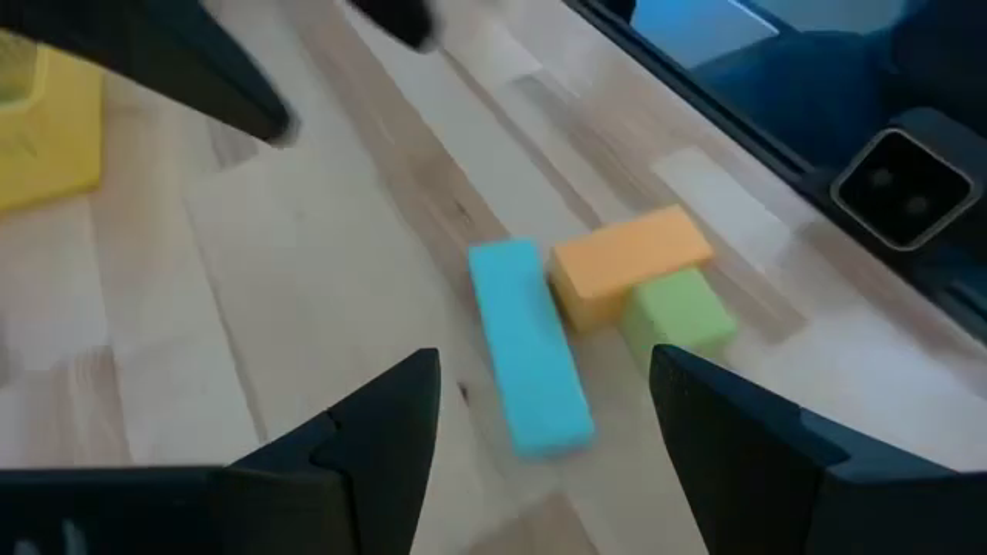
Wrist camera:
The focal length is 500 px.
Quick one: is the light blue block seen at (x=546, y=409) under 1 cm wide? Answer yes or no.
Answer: no
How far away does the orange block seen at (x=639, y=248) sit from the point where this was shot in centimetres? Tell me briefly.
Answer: Roughly 20.0 cm from the viewpoint.
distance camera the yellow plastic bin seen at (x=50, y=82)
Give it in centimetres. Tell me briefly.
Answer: Around 22.6 cm.
